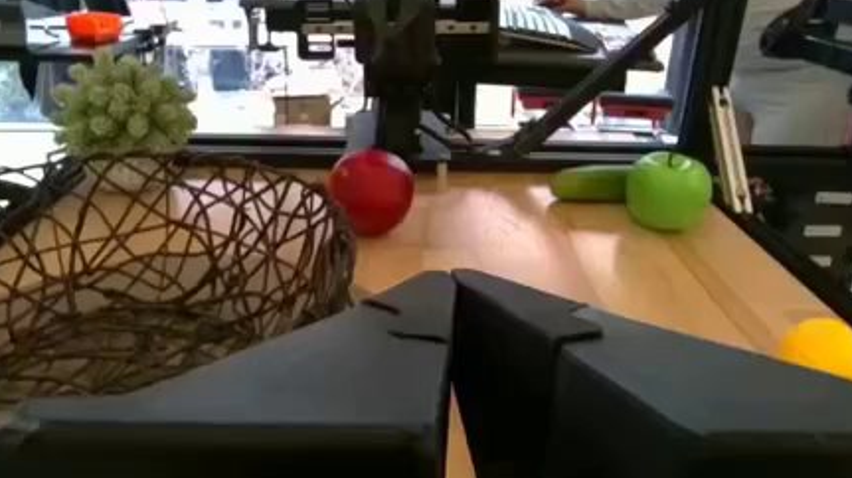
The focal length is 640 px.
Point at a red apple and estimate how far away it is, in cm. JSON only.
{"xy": [372, 176], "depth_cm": 60.1}
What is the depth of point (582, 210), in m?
0.686
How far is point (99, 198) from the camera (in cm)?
67.2
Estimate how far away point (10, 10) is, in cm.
209.2
